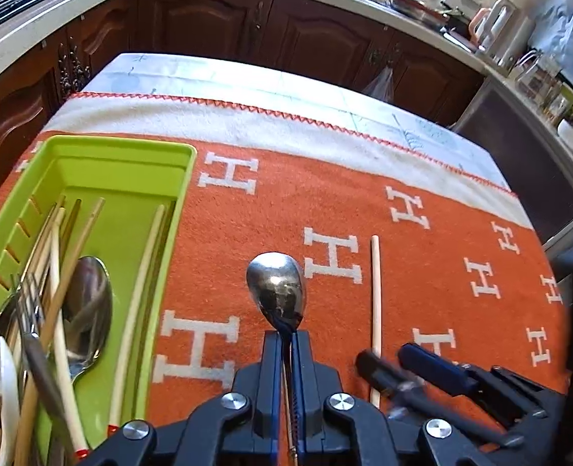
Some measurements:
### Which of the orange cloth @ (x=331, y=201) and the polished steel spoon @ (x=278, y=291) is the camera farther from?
The orange cloth, by depth.

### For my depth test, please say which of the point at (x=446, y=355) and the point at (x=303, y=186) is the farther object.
The point at (x=303, y=186), I'd say.

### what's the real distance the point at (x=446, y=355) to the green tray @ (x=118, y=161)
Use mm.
282 mm or so.

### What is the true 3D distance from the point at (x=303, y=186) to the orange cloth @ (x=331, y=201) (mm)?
~28 mm

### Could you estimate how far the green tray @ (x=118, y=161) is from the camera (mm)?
Close to 194 mm.

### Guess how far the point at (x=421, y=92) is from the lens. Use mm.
Approximately 902 mm.

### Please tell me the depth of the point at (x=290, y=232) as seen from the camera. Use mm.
Looks like 234 mm.

